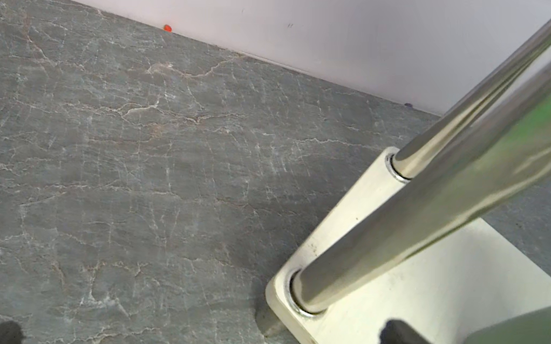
what is distance of the chrome legs at (456, 212) to the camera
Answer:
16 cm
ok so the point at (285, 71) and the point at (9, 19), which one is further away from the camera in this shot
Answer:
the point at (285, 71)
How far apart, point to point, are the chrome legs at (456, 212) and the point at (183, 206)?
Answer:
22 cm
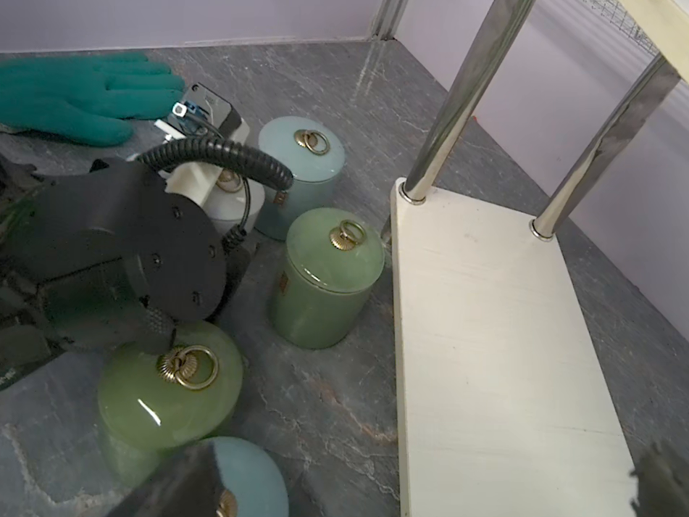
what is distance of the grey marbled tabletop at (316, 452) to the camera
Answer:
39 cm
ok so the point at (139, 477) and the shelf at (497, 347), which one is further away from the camera in this shot
Answer:
the shelf at (497, 347)
How far apart, point to point, are the point at (103, 254) and the grey marbled tabletop at (316, 452)?
Answer:
24 cm
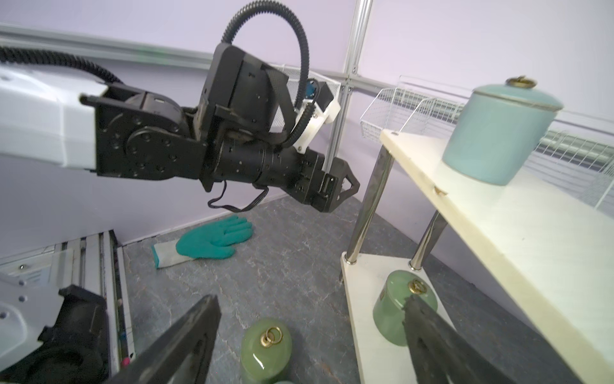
what is distance of the teal glove at (213, 242) to the camera
Answer:
53 cm
ok so the olive green canister at (389, 309) and the point at (505, 221), which one is further away from the camera in this shot
Answer:
the olive green canister at (389, 309)
How far apart, point to point, are the olive green canister at (389, 309) and the teal glove at (213, 242)?
Answer:
42 cm
